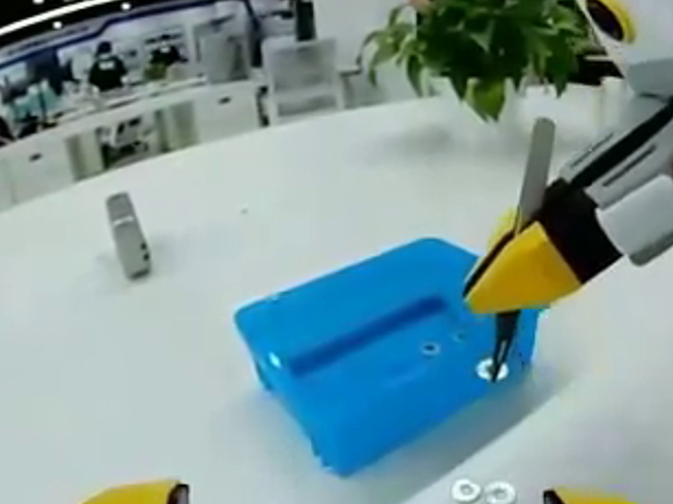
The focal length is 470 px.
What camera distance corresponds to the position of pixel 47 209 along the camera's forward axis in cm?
81.3

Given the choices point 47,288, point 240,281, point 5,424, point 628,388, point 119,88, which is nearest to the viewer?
point 628,388

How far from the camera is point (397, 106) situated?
126.2cm

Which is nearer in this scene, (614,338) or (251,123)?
(614,338)

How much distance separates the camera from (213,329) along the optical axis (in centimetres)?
36.9

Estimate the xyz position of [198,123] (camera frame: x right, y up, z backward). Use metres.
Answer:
(-0.818, 0.753, -2.569)

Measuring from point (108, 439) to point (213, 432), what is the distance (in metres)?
0.08

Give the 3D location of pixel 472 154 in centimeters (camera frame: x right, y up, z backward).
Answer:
(22.8, 16.6, -74.7)

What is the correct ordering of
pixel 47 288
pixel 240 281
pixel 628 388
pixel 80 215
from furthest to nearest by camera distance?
pixel 80 215, pixel 47 288, pixel 240 281, pixel 628 388

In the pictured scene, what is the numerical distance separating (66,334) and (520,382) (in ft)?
1.30

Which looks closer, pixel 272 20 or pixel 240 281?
pixel 240 281

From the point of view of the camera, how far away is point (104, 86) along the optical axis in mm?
4414

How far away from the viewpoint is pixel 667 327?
28.9cm

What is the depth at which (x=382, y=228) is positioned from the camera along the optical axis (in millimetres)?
509

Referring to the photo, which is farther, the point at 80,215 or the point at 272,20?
the point at 272,20

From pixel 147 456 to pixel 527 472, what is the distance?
222 millimetres

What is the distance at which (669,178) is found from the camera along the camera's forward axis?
4.86 inches

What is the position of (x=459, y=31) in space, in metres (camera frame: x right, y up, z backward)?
(0.185, 0.346, -0.647)

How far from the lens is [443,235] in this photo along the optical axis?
478mm

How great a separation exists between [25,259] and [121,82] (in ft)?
15.60

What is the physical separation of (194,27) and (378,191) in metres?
4.91

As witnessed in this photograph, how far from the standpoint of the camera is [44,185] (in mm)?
2190

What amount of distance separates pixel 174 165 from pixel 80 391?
70.7 centimetres
